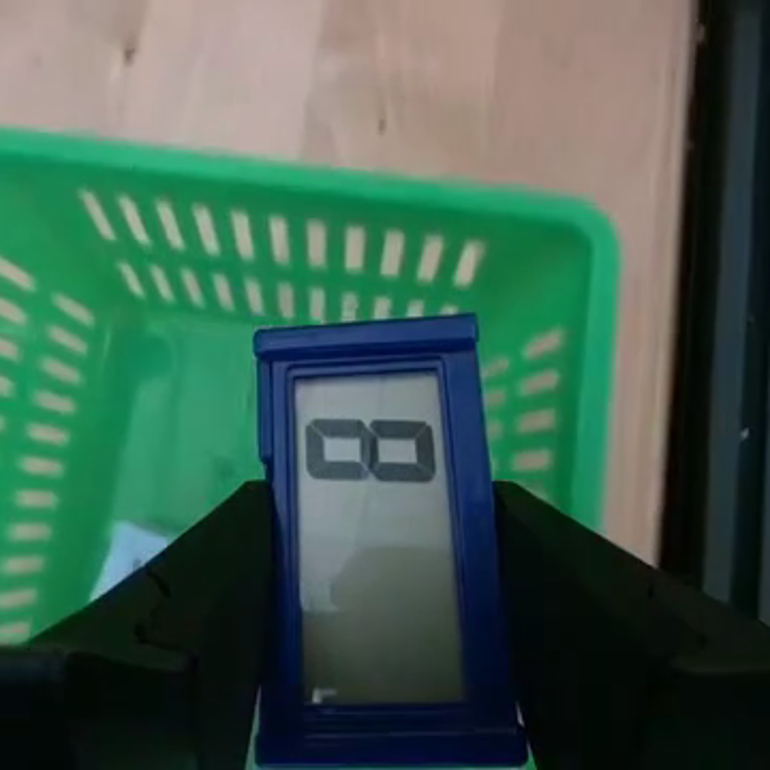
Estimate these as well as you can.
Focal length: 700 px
<question>the small display at column 377, row 563 how wide
(in centimeters) No need to be exact. Answer in a sentence.</question>
<answer>The breadth of the small display at column 377, row 563 is about 2 centimetres.</answer>
<question>What size is the small display at column 377, row 563 along its longest edge (centimeters)? No need to be exact. Answer in a sentence.</question>
<answer>At its longest, the small display at column 377, row 563 measures roughly 4 centimetres.</answer>
<question>Work out how far the green bin is from the camera's viewpoint. (in centimeters) No need to be exact. Answer in a sentence.</question>
<answer>Seen from the camera, the green bin lies at a depth of 15 centimetres.</answer>
